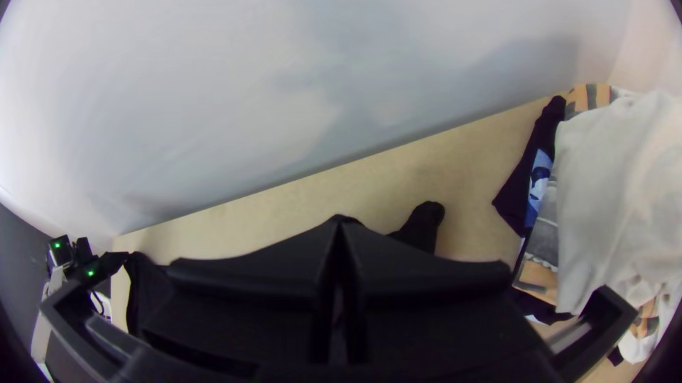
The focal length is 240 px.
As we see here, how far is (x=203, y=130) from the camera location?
26.8cm

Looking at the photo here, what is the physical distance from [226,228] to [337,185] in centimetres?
18.0

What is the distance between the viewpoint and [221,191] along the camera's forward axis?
387mm

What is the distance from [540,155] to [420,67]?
15.9 centimetres

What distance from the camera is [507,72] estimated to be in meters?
0.265

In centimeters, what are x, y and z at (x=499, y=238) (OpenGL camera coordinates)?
(15.0, -7.3, -18.8)

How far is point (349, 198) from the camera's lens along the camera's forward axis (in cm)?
27.0

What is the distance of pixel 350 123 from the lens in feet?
1.010

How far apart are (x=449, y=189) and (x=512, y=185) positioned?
67 millimetres

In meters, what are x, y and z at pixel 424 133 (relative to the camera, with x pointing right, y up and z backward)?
(0.123, 0.043, -0.347)

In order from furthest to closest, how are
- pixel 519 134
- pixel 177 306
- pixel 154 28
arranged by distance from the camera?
pixel 519 134
pixel 154 28
pixel 177 306

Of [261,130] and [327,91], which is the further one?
[261,130]

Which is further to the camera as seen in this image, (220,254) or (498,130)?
(220,254)

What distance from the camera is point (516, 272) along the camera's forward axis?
0.137m

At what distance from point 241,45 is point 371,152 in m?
0.237

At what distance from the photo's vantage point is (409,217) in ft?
0.717

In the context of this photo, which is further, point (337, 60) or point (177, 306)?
point (337, 60)

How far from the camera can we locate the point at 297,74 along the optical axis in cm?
23.3

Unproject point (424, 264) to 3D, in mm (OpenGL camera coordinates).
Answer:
(18, -22, -47)

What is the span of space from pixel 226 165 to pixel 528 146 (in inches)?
15.15

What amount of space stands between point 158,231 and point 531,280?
1.919 feet

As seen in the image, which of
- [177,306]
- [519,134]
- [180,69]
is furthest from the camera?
[519,134]

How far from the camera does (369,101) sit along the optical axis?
0.283 m
